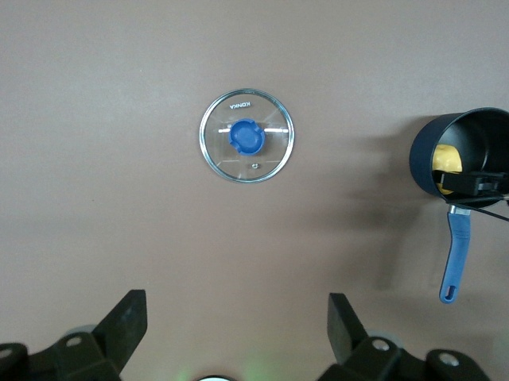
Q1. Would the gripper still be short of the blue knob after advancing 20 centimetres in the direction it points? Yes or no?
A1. yes

